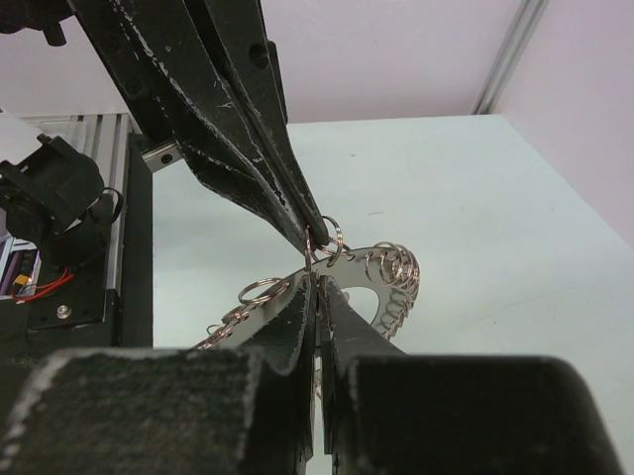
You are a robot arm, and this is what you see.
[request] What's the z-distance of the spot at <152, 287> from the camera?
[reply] 45.7 cm.
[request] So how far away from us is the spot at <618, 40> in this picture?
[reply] 58.9 cm.
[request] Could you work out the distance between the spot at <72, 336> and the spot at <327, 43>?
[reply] 58.9 cm.
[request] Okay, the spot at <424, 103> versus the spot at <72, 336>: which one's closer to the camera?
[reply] The spot at <72, 336>.
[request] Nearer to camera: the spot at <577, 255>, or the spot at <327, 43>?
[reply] The spot at <577, 255>.
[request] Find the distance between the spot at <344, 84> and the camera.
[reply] 74.2 cm.
